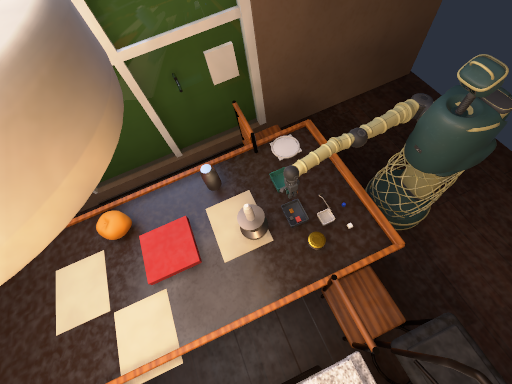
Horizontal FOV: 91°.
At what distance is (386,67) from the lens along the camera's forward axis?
3.03 m

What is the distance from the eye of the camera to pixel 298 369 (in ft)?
6.40

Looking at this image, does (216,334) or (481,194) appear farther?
(481,194)

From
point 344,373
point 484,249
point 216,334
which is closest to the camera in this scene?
point 344,373

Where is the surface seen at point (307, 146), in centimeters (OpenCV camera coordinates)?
(41.9, -37.0, 204.2)

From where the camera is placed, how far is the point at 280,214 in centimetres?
178.9

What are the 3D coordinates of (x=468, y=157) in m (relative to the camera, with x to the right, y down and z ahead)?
(1.295, -0.210, 1.530)

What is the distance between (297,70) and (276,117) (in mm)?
577

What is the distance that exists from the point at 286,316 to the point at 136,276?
1.25m

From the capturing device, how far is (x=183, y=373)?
2037mm

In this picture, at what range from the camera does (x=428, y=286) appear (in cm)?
210.4

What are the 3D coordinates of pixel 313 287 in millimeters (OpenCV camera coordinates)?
(344, 571, 1499)

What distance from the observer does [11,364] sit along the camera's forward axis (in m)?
1.55

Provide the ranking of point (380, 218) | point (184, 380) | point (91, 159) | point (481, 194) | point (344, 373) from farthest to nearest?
point (481, 194)
point (184, 380)
point (380, 218)
point (344, 373)
point (91, 159)

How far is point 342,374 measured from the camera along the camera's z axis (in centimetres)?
113.9

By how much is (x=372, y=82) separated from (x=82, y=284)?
11.866ft

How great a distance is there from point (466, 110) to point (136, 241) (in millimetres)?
2254

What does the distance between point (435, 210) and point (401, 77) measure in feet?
6.25

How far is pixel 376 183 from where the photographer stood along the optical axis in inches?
85.84

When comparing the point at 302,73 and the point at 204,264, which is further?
the point at 302,73

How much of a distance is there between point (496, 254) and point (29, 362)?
139.46 inches

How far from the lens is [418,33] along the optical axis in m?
2.79

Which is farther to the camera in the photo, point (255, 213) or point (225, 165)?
point (225, 165)
